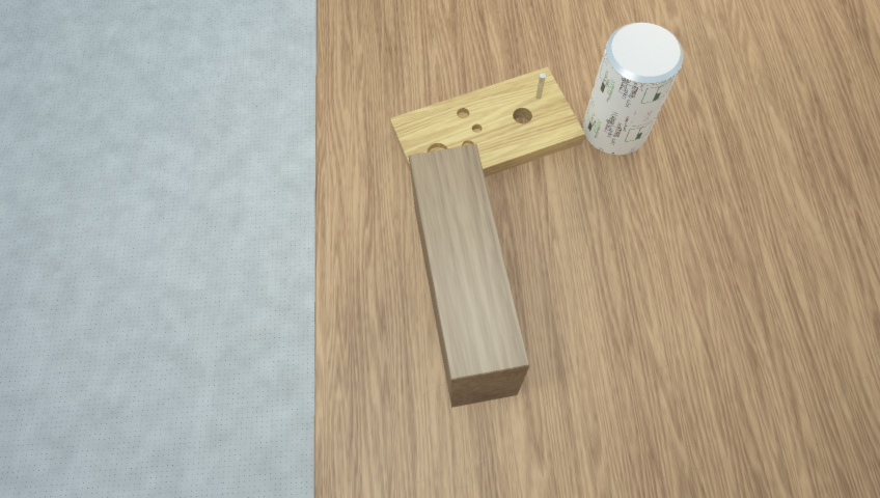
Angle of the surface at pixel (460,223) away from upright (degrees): 90
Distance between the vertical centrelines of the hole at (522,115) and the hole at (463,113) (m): 0.060
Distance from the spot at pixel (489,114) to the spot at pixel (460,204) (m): 0.177
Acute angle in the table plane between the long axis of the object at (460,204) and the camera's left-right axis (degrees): 80
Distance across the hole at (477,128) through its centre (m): 0.010
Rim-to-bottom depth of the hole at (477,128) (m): 0.008
